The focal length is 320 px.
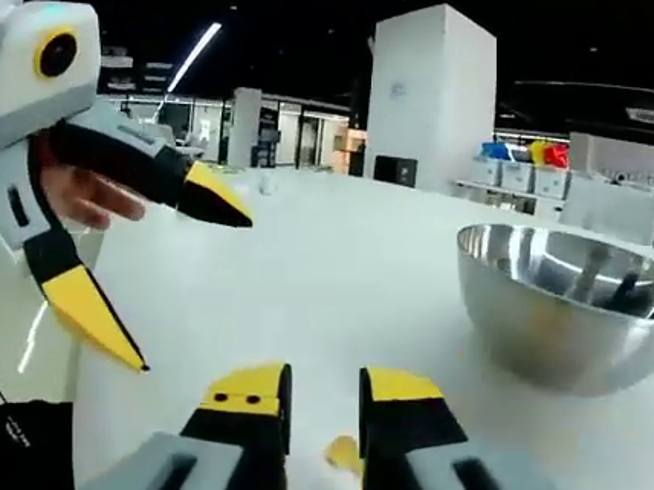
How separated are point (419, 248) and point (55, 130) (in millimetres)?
495

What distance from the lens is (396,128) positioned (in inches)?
120.68

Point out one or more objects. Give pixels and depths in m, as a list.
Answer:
- bowl (581, 306): 0.104 m
- candy (343, 455): 0.136 m

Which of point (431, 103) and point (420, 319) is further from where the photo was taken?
point (431, 103)

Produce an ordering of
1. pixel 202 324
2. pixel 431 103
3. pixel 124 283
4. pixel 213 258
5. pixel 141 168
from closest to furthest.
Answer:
pixel 141 168 → pixel 202 324 → pixel 124 283 → pixel 213 258 → pixel 431 103

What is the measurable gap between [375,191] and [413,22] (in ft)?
8.716

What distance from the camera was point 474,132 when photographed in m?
2.933

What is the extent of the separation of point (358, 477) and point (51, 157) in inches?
9.71

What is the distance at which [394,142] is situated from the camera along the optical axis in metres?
3.109

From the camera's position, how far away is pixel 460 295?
1.110 ft

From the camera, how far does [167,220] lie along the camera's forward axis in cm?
51.6

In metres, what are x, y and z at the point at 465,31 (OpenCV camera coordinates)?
(1.434, -2.138, 2.533)

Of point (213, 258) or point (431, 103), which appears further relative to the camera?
point (431, 103)

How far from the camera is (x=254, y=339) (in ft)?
0.759

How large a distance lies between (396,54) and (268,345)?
350.6 cm

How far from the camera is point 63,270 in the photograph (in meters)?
0.096

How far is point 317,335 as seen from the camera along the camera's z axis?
9.71 inches

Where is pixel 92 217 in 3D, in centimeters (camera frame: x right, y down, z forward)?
(-18.1, -1.6, 20.1)
